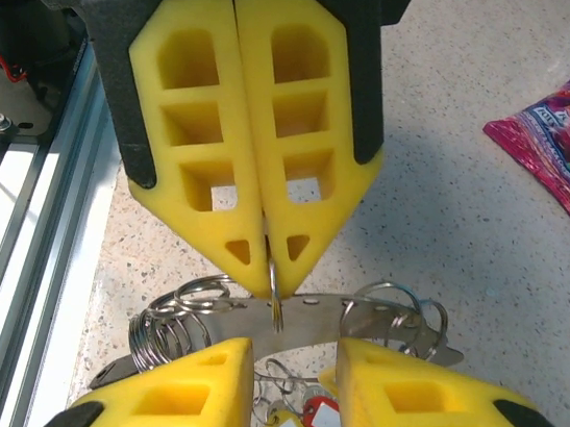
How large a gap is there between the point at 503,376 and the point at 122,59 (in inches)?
11.61

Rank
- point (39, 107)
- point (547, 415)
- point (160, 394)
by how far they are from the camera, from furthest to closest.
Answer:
point (39, 107), point (547, 415), point (160, 394)

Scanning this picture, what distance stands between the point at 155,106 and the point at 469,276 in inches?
11.28

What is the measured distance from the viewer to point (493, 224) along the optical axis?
330 millimetres

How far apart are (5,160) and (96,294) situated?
134 millimetres

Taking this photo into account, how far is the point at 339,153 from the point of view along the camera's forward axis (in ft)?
0.27

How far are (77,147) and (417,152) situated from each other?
11.31 inches

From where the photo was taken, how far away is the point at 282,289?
91 millimetres

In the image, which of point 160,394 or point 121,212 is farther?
point 121,212

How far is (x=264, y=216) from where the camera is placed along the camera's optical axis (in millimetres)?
87

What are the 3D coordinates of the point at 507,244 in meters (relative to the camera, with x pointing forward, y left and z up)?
(0.323, -0.178, -0.025)

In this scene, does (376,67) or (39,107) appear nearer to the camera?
(376,67)

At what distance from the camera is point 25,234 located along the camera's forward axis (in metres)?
0.28

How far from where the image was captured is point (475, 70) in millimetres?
431

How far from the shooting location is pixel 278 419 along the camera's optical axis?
0.785ft

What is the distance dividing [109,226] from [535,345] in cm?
31.0

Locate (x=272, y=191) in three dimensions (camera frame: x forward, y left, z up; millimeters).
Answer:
(84, 3, 5)

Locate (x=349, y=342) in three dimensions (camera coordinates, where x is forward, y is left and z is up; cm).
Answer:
(8.7, -1.4, -2.7)

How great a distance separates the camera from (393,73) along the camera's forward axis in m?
0.41

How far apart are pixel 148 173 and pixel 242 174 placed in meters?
0.02

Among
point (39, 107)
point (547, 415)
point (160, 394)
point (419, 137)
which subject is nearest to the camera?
point (160, 394)

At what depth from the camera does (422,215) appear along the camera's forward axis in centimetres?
32.7

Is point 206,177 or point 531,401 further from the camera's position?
point 531,401
